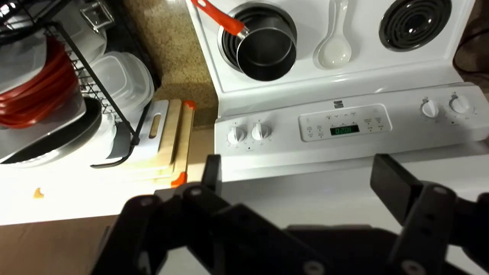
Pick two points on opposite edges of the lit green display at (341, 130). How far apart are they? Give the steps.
Real size ≈ 8.3 cm
Edges: (330, 132), (359, 128)
Apparent size = √((359 − 330)² + (132 − 128)²) = 29 px
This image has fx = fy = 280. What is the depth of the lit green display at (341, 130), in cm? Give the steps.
Distance from the camera = focal length × real size / apparent size = 280 × 8.3 / 29 = 80.1 cm
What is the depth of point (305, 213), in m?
0.272
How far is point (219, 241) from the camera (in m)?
0.095
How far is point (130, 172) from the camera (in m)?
0.772
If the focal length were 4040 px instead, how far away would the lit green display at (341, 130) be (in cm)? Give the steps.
Distance from the camera = focal length × real size / apparent size = 4040 × 8.3 / 29 = 1156.3 cm
